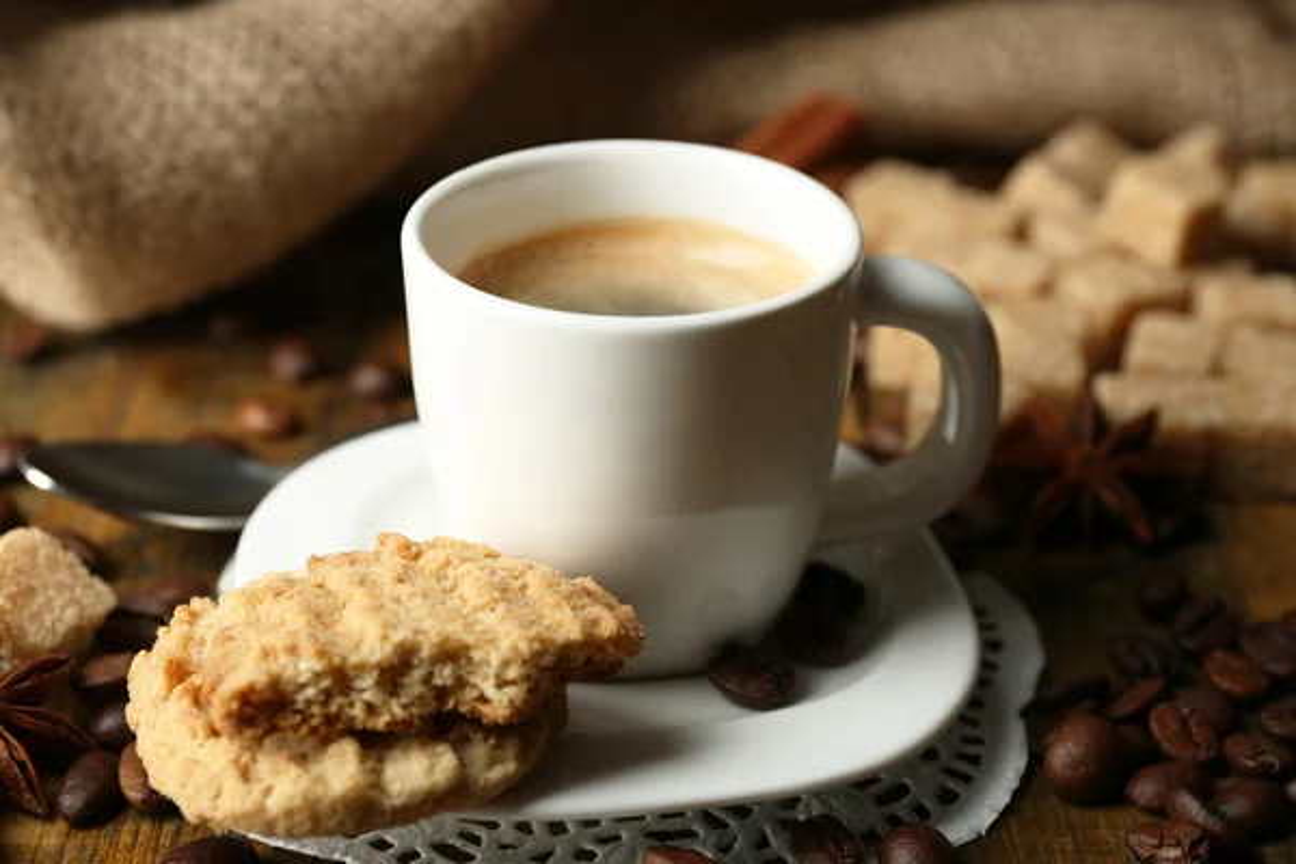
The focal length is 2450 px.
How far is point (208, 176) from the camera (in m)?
0.451
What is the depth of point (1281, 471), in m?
0.437
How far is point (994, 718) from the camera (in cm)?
37.1
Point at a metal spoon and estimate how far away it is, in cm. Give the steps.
Location: (154, 480)
Opposite edges: (20, 465), (266, 493)
Size in the image = sqrt((266 - 20)^2 + (493 - 465)^2) = 248 px
Actual size: about 4.2 cm
Distance = focal length * actual size / size in the image = 2450 * 4.2 / 248 = 41.5 cm
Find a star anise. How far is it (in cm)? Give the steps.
Location: (1087, 467)
Opposite edges: (996, 452), (1184, 478)
Size in the image = sqrt((1184 - 996)^2 + (478 - 452)^2) = 190 px
Actual size: about 3.3 cm
Distance = focal length * actual size / size in the image = 2450 * 3.3 / 190 = 42.6 cm
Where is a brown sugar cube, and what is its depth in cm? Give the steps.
Location: (1163, 210)
Opposite edges: (1102, 206), (1219, 214)
Size in the image = sqrt((1219 - 1102)^2 + (214 - 206)^2) = 117 px
Actual size: about 2.3 cm
Distance = focal length * actual size / size in the image = 2450 * 2.3 / 117 = 48.2 cm
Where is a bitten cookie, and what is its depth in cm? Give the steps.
Location: (394, 642)
Opposite edges: (156, 659), (636, 621)
Size in the image = sqrt((636 - 156)^2 + (659 - 621)^2) = 482 px
Actual size: about 6.2 cm
Distance = focal length * actual size / size in the image = 2450 * 6.2 / 482 = 31.5 cm
